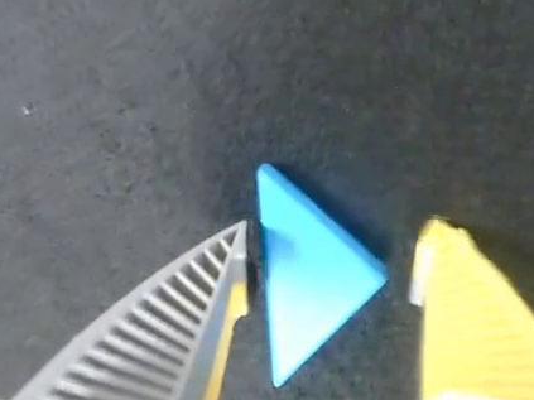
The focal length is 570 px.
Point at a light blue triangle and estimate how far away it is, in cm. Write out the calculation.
Location: (323, 275)
Edge pixels: (265, 275), (383, 266)
Apparent size = sqrt((383 - 265)^2 + (275 - 266)^2) = 118 px
Real size: about 2.8 cm
Depth = focal length * real size / apparent size = 570 * 2.8 / 118 = 13.5 cm
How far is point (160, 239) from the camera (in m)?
0.142
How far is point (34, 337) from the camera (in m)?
0.155
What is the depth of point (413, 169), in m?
0.127
